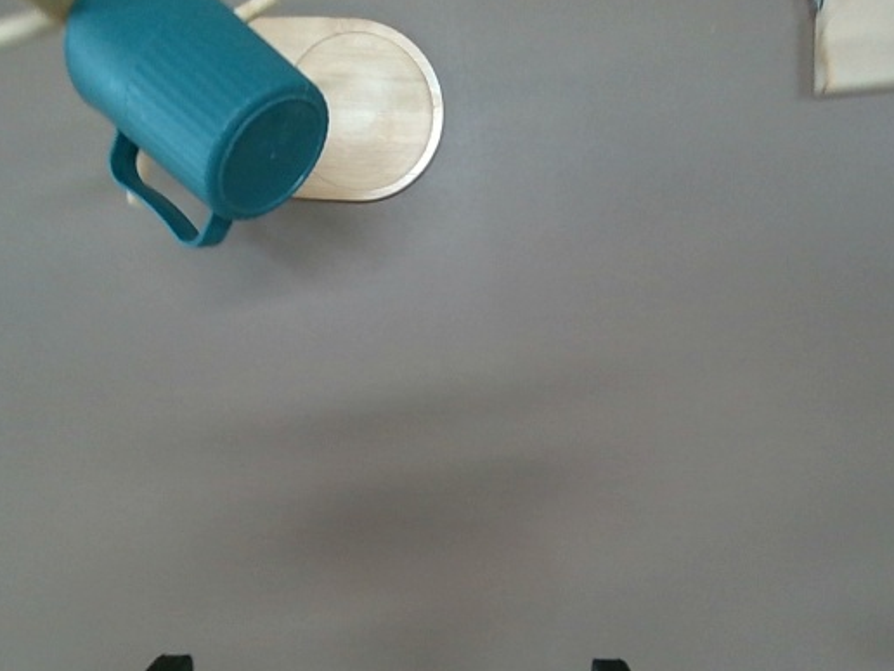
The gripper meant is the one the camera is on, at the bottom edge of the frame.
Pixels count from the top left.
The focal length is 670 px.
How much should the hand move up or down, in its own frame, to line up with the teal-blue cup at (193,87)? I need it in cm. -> up 19.2 cm
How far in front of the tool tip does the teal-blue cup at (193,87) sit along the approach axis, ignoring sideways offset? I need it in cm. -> about 14.1 cm
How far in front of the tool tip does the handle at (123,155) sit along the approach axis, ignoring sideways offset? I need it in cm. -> about 20.4 cm
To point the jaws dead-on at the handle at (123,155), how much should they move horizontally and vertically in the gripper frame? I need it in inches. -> left 6.2 in / up 7.2 in
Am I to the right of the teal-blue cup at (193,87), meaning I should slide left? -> yep
